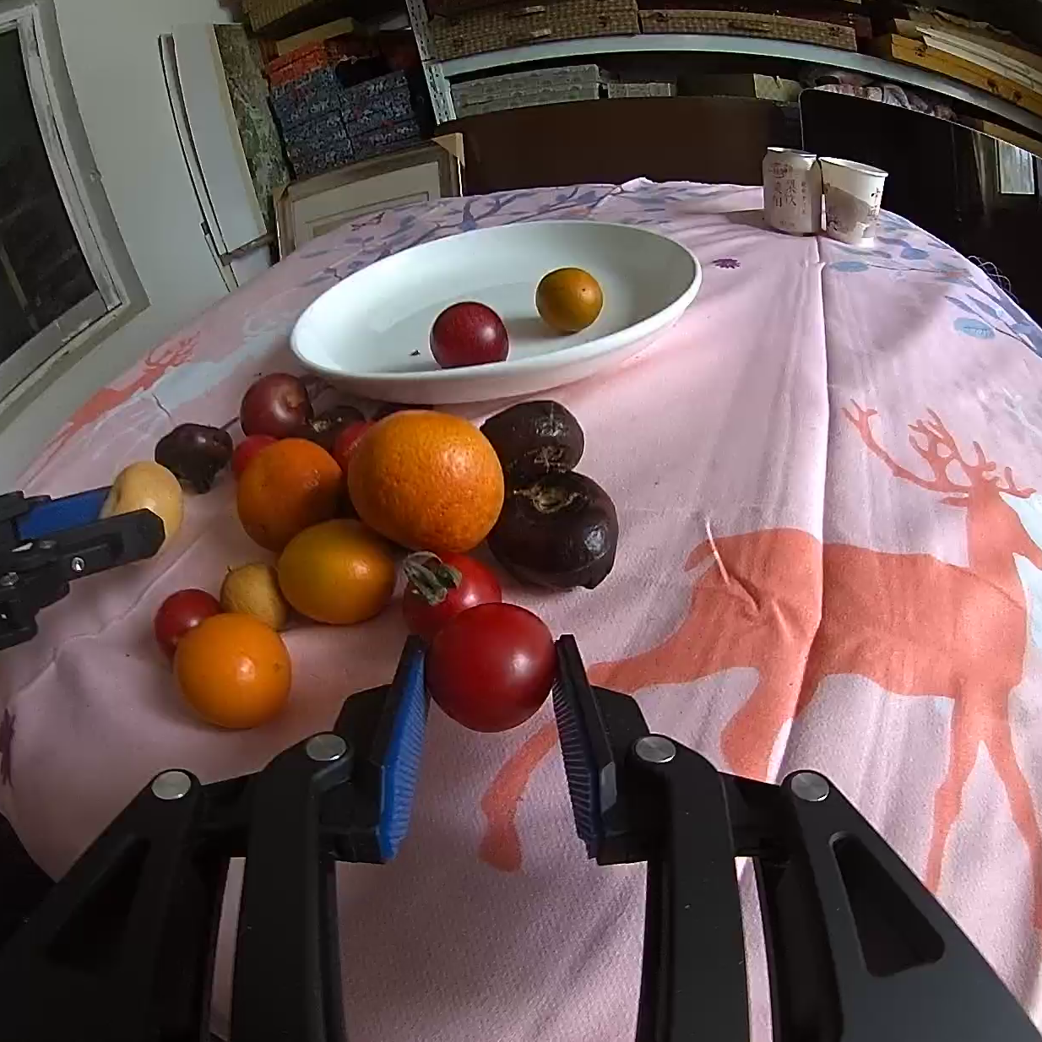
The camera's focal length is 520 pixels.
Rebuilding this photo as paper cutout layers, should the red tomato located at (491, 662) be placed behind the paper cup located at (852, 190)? no
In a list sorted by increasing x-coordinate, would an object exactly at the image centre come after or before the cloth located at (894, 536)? before
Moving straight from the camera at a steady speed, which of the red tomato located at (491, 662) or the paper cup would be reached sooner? the red tomato
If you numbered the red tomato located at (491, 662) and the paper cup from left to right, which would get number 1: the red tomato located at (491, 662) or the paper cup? the red tomato
